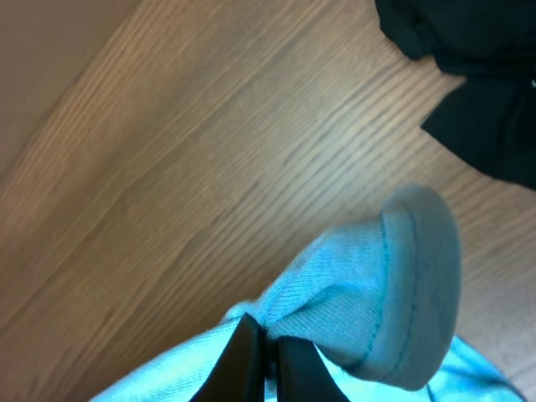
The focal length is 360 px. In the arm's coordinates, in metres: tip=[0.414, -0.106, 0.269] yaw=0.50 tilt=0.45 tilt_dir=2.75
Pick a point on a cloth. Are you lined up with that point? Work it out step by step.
Cloth: at (532, 122)
Where the gripper would land: (352, 214)
Error right in the picture ≈ 0.145 m
Error up in the picture ≈ 0.084 m
Picture right, in the arm's axes = (cos(yaw), sin(yaw)) = (cos(0.50), sin(0.50)) = (0.878, 0.479)
Picture up, in the arm's axes = (-sin(yaw), cos(yaw)) = (-0.479, 0.878)
Move = error right × picture right + error up × picture up = 0.145 × (0.878, 0.479) + 0.084 × (-0.479, 0.878) = (0.087, 0.143) m
Goal = tip + move = (0.414, -0.106) + (0.087, 0.143) = (0.501, 0.037) m
Length of the move = √(0.087² + 0.143²) = 0.167 m
Lined up (within 0.02 m)? 0.167 ≥ 0.02, so no
